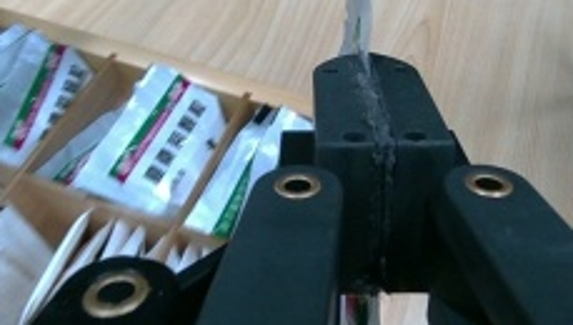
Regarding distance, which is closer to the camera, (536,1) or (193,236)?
(193,236)

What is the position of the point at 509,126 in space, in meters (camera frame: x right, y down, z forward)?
(0.141, -0.023, 0.335)

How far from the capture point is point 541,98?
34.7 cm

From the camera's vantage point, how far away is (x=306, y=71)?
361 mm

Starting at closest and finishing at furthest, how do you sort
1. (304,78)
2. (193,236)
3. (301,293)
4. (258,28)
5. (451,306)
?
(301,293)
(451,306)
(193,236)
(304,78)
(258,28)

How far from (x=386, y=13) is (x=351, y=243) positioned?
33.1cm

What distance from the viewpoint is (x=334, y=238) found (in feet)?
0.228

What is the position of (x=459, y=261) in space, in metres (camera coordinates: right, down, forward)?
(0.024, 0.013, 0.074)

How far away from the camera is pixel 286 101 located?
0.246 m

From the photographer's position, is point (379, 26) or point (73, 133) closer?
point (73, 133)

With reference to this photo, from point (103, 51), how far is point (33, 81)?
1.33 inches

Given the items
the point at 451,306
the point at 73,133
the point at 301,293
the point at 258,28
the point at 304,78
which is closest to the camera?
the point at 301,293

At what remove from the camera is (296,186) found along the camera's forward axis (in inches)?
3.29

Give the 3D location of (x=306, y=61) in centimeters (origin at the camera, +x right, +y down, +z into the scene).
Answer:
(1.4, -6.9, 36.5)

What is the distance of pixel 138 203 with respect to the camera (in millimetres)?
221

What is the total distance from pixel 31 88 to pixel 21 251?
0.072m

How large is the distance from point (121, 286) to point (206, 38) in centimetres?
32.7

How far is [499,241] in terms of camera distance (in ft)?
0.219

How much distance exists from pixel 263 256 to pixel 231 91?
191 mm

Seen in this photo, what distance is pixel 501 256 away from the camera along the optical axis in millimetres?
64

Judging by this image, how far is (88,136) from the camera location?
25.7 centimetres

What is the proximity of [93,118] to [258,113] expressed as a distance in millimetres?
81

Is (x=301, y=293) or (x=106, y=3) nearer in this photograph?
(x=301, y=293)
